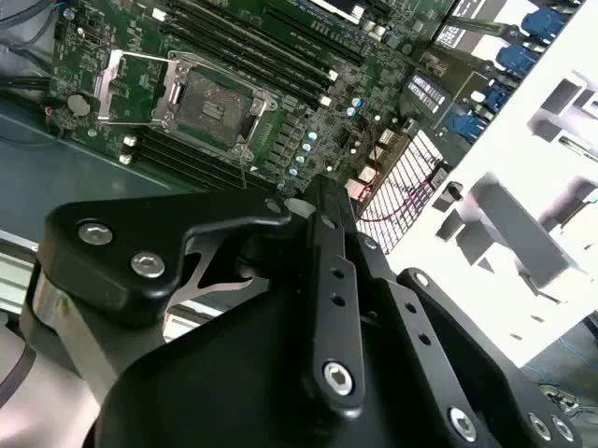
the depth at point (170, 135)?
13.9 in
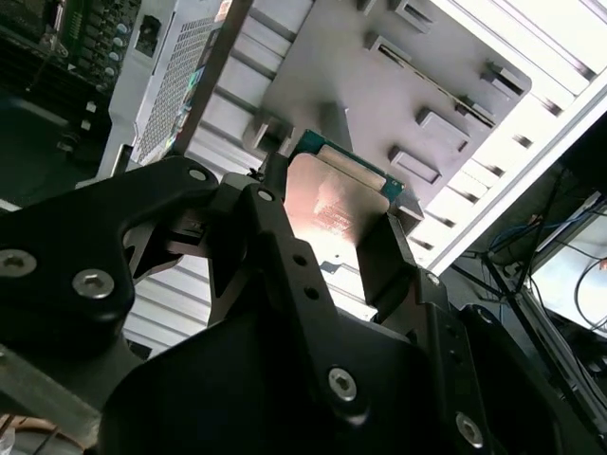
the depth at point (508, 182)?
16.6 in
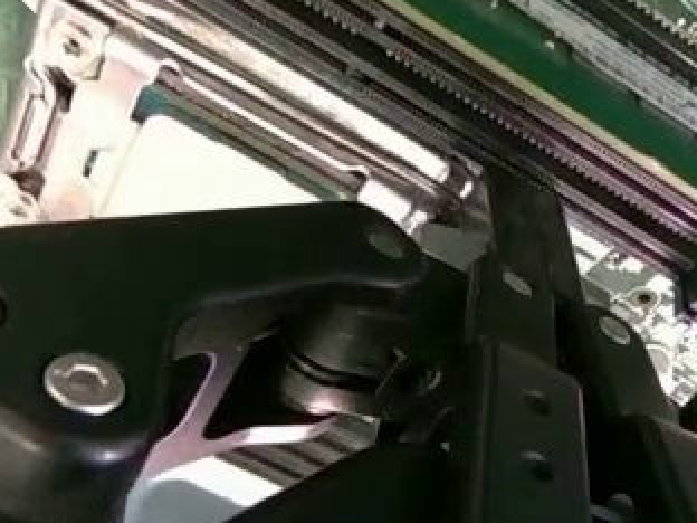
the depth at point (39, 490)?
2.8 in
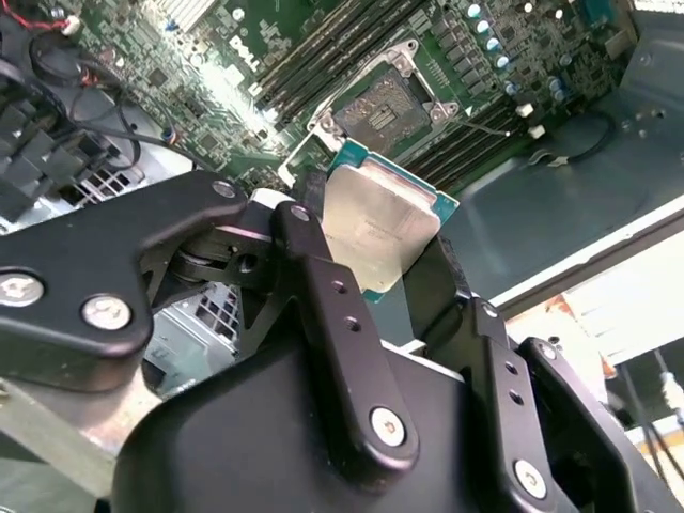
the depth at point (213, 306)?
14.7 in
